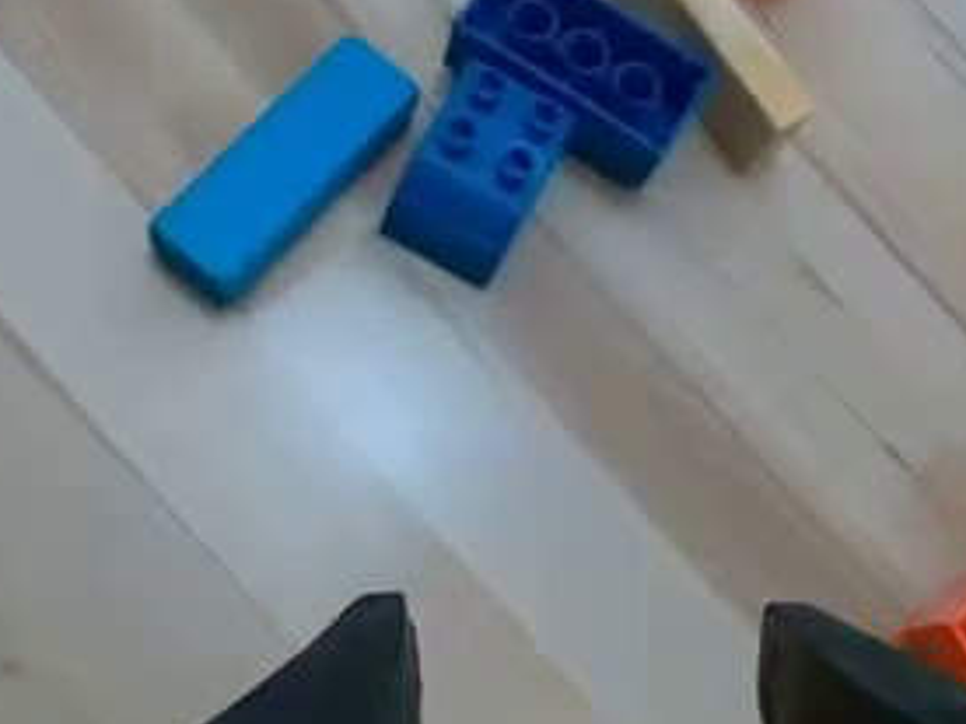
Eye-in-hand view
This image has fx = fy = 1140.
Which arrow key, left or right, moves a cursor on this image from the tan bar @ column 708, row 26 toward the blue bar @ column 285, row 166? left
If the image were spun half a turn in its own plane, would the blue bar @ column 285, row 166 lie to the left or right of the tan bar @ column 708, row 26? right
